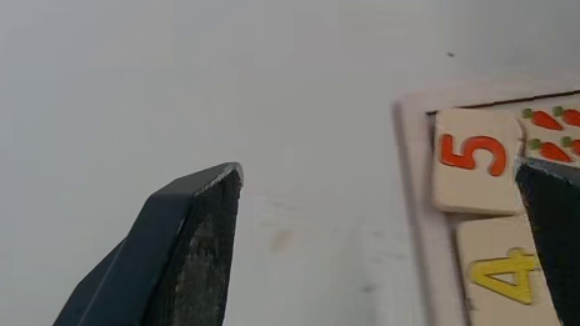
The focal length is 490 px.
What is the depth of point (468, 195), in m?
0.158
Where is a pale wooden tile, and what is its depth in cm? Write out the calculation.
Position in the image: (479, 141)
Edges: (434, 161), (514, 161)
Size in the image = 514 − 434 = 80 px
Real size ≈ 2.6 cm
Distance = focal length × real size / size in the image = 490 × 2.6 / 80 = 15.9 cm
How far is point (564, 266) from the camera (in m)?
0.085
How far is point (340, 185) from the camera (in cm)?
16.6
